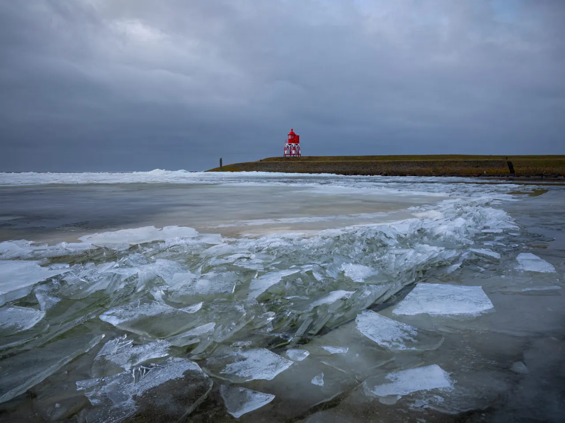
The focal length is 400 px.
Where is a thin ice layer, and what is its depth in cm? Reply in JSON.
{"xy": [141, 383], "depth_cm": 223.7}
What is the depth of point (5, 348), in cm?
260.4
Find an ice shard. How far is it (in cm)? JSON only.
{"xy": [444, 301], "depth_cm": 315.0}
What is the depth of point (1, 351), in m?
2.576
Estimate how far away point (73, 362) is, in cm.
244.8
